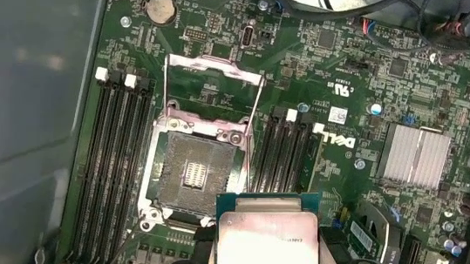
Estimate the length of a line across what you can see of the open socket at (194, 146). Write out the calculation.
Physical size ≈ 7.5 cm
Edges: (151, 138), (249, 157)
Size in pixels = √((249 - 151)² + (157 - 138)²) = 100 px
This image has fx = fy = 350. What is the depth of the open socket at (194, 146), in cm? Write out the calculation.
Distance = focal length × physical size / size in pixels = 350 × 7.5 / 100 = 26.2 cm
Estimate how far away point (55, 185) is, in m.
0.248
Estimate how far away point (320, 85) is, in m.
0.262
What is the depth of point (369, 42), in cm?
26.1
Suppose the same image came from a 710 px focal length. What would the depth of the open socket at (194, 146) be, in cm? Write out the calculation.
Distance = focal length × physical size / size in pixels = 710 × 7.5 / 100 = 53.2 cm
